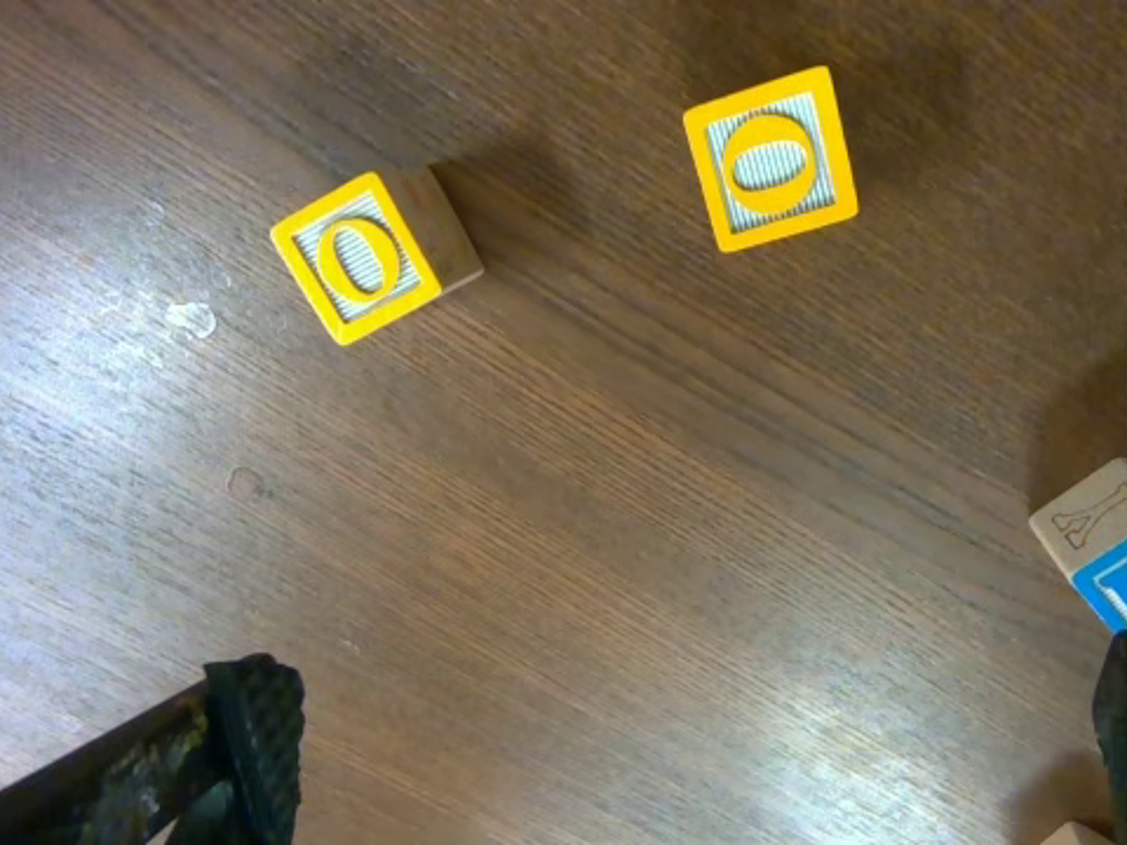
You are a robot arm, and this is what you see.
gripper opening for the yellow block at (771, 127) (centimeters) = 3.0
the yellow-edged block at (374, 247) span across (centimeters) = 3.9
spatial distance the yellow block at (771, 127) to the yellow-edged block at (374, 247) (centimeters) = 9.0
